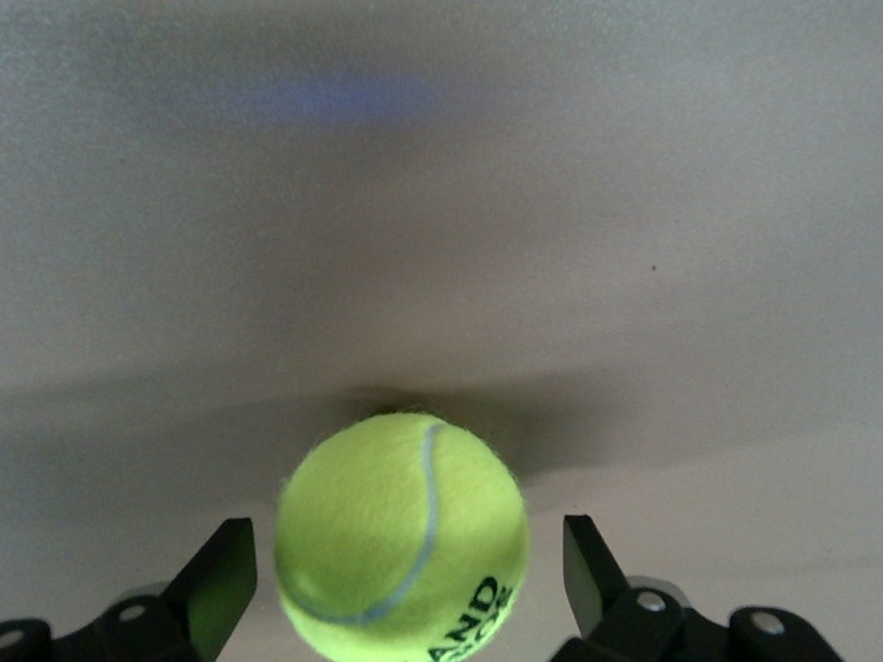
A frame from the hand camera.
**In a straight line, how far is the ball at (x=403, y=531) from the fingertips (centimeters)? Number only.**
4

